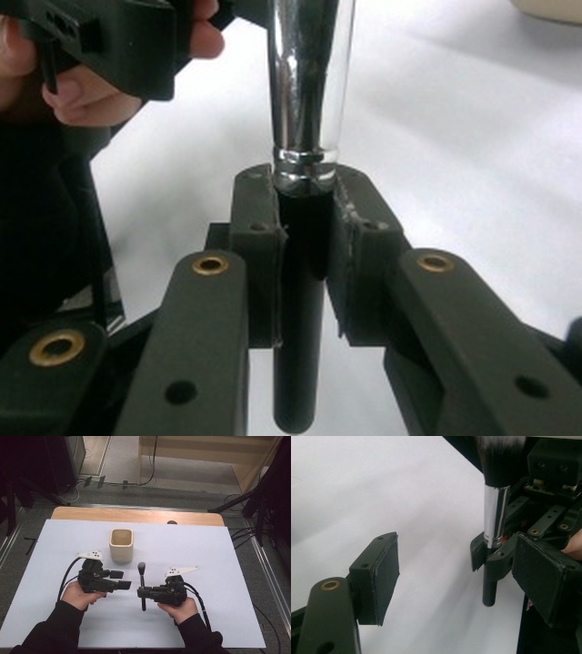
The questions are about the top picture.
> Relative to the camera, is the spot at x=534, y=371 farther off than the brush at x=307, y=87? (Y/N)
N.
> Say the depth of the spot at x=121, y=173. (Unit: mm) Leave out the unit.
412
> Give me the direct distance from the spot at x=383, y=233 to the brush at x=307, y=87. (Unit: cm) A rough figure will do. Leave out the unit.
3
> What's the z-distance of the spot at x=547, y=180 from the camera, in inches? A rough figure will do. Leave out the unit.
7
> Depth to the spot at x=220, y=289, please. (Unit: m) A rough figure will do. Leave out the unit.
0.07
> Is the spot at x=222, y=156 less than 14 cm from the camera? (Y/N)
N.
